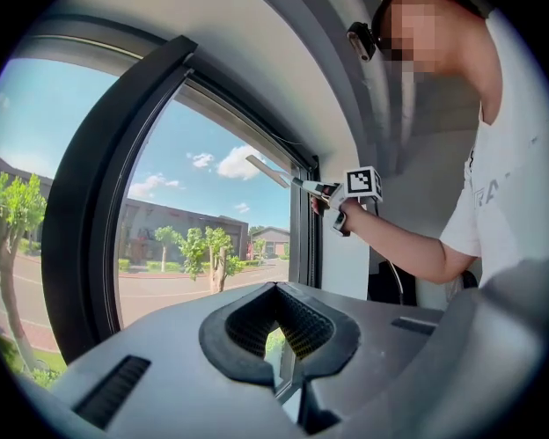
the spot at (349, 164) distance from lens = 72.1 centimeters
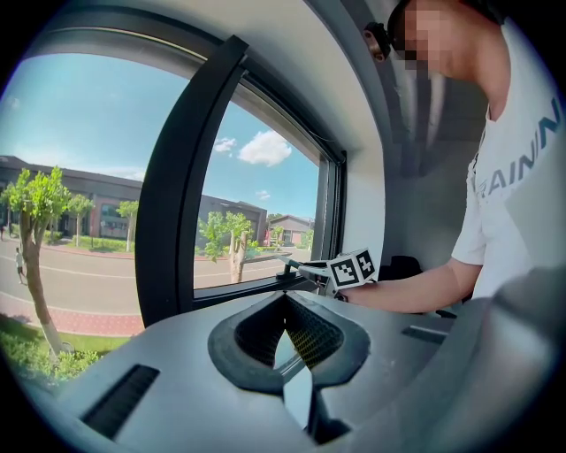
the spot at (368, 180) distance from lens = 78.5 centimeters
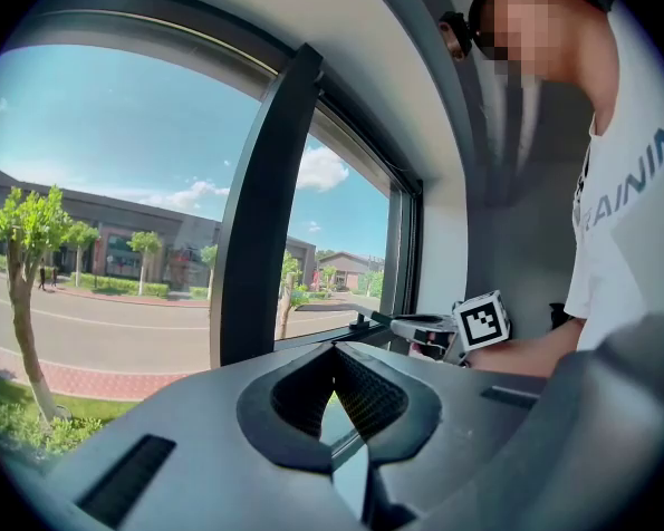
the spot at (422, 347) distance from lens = 30.5 centimeters
